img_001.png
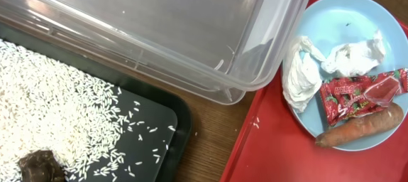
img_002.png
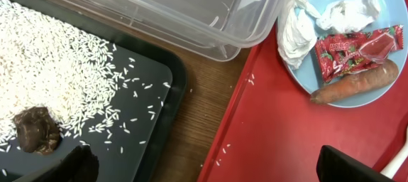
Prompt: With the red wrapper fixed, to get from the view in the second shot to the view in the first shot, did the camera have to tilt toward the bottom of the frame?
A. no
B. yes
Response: A

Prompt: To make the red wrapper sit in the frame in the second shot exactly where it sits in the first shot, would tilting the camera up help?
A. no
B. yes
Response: B

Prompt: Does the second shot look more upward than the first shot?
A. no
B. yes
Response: A

